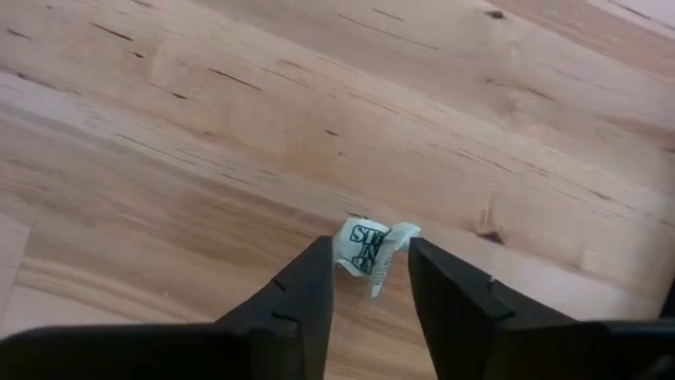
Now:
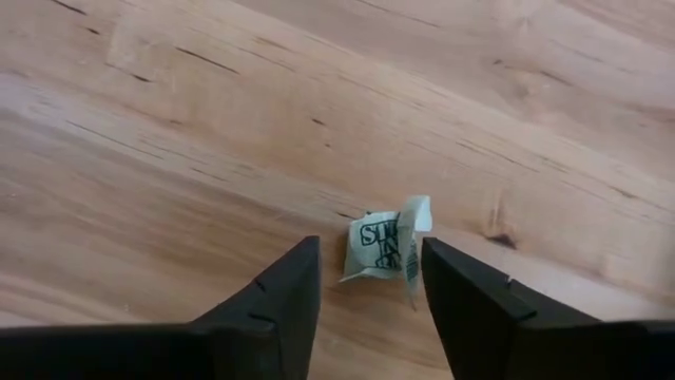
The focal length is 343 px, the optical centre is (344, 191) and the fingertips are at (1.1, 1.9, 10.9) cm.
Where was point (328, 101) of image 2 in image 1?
[341, 115]
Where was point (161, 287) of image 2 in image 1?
[195, 277]
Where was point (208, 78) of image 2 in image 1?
[236, 95]
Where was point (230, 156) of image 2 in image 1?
[255, 163]
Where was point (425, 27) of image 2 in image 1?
[425, 50]
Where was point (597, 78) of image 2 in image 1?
[577, 94]
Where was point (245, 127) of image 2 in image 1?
[268, 138]
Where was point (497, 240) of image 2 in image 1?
[487, 236]
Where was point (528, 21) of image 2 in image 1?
[516, 45]
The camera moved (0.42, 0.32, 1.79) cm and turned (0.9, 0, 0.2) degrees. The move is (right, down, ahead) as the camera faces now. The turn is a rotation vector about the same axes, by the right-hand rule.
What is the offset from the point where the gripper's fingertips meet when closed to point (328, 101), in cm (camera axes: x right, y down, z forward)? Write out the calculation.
Match in image 1: (341, 115)
Lens distortion: small
With the camera's turn undone = (341, 115) rotated by (-0.9, 0, -0.2) degrees = (341, 121)
Shift in y = 121 − 101 = 20 px
Pixels from centre = 121 − 191 = -70 px
Depth = (focal length × move down − pixels from centre × move ahead) / shift = (343 × 0.32 − (-70) × 1.79) / 20 = (109.76 − (-125.3)) / 20 = 235.06 / 20 = 11.8 cm
Right of the camera = (x − centre x) × depth / focal length = (328 − 344) × 11.8 / 343 = -0.6 cm
Down from the camera = (y − centre y) × depth / focal length = (101 − 191) × 11.8 / 343 = -3.1 cm
From the fingertips = (right, down, depth) − fingertips = (-0.6, -3.1, 11.8) − (1.1, 1.9, 10.9) = (-1.7, -5.0, 0.9) cm
Between the fingers? no
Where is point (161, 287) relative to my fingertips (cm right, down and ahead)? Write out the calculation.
Match in image 1: (195, 277)
Lens distortion: small
With the camera's turn undone = (195, 277) rotated by (-0.9, 0, -0.2) degrees = (195, 283)
Shift in x = 195 − 161 = 34 px
Pixels from centre = 195 − 344 = -149 px
Depth = (focal length × move right − pixels from centre × move ahead) / shift = (343 × 0.42 − (-149) × 1.79) / 34 = (144.06 − (-266.71)) / 34 = 410.77 / 34 = 12.1 cm
Right of the camera = (x − centre x) × depth / focal length = (161 − 344) × 12.1 / 343 = -6.5 cm
Down from the camera = (y − centre y) × depth / focal length = (287 − 191) × 12.1 / 343 = 3.4 cm
From the fingertips = (right, down, depth) − fingertips = (-6.5, 3.4, 12.1) − (1.1, 1.9, 10.9) = (-7.6, 1.5, 1.2) cm
Between the fingers? no
